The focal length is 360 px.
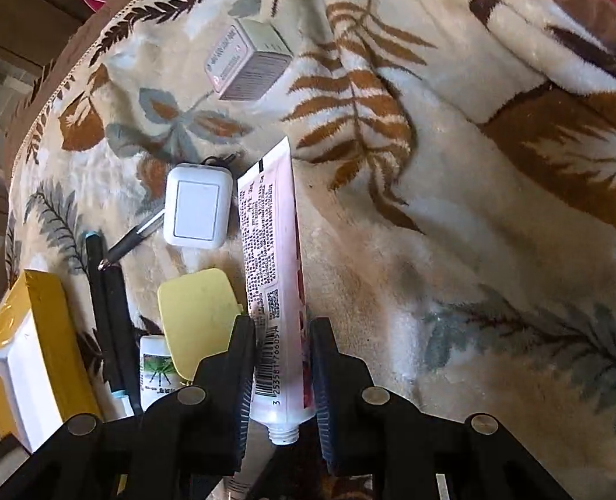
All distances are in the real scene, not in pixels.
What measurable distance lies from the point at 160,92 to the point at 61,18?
2.618ft

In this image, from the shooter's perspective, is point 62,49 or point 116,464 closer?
point 116,464

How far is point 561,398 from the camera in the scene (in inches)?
4.81

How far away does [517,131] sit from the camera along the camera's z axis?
0.16 metres

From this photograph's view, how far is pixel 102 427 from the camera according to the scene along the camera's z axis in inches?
2.49

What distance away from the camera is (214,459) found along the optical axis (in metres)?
0.07

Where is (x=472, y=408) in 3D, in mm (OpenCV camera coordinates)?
(76, 72, 141)

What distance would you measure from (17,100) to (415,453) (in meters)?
1.27

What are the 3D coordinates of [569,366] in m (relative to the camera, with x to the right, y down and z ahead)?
(0.116, 0.051, 0.122)

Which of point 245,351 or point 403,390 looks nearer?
point 245,351

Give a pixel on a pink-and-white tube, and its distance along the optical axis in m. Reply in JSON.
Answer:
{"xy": [269, 283], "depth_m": 0.121}

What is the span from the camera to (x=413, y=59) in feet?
0.62

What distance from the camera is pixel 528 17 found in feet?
0.44

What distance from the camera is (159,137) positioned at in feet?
0.88

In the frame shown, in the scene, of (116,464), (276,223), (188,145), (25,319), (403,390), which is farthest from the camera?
(25,319)

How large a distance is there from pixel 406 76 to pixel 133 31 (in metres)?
0.31

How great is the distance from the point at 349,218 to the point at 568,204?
0.11m

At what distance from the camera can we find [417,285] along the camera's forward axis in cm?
15.0
